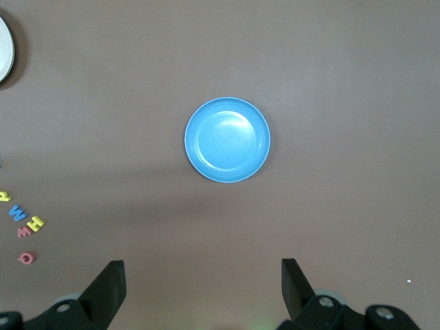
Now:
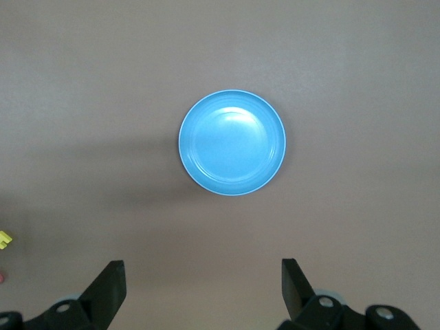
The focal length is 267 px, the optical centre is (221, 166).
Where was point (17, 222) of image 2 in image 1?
[49, 208]
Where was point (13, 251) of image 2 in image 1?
[44, 234]
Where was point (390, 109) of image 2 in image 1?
[353, 112]
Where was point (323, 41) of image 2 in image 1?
[297, 59]
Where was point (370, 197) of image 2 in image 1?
[341, 184]
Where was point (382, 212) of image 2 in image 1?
[352, 197]
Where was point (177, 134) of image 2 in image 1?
[183, 133]
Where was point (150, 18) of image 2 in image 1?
[163, 43]
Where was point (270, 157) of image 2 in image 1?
[258, 150]
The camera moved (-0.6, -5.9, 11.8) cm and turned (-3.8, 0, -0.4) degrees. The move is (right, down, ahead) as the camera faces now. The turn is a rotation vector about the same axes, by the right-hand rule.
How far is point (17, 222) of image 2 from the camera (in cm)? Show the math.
Same point in image 1: (49, 208)
Lens distortion: small
Without the rotation = (49, 208) rotated by (3.8, 0, 0.4) degrees = (50, 189)
Disparity in x = 50 - 17 = 33 px
Pixels from centre = 50 - 221 = -171 px
Depth = (focal length · move right - pixels from centre · move ahead) / disparity = (267 · (-0.6) - (-171) · 11.8) / 33 = (-160.2 - (-2017.8)) / 33 = 1857.6 / 33 = 56.3 cm
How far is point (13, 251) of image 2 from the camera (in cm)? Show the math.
Same point in image 1: (44, 234)
Lens distortion: small
Without the rotation = (44, 234) rotated by (3.8, 0, 0.4) degrees = (46, 214)
Disparity in y = 214 - 251 = -37 px
Pixels from centre = 214 - 166 = 48 px
Depth = (focal length · move down - pixels from centre · move ahead) / disparity = (267 · (-5.9) - 48 · 11.8) / (-37) = (-1575.3 - 566.4) / (-37) = -2141.7 / (-37) = 57.9 cm
